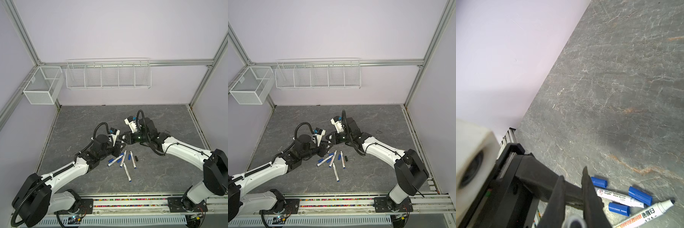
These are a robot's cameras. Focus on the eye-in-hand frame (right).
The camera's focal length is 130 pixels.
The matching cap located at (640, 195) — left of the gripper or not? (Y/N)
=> N
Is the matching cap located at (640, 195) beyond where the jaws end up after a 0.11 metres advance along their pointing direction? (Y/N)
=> N
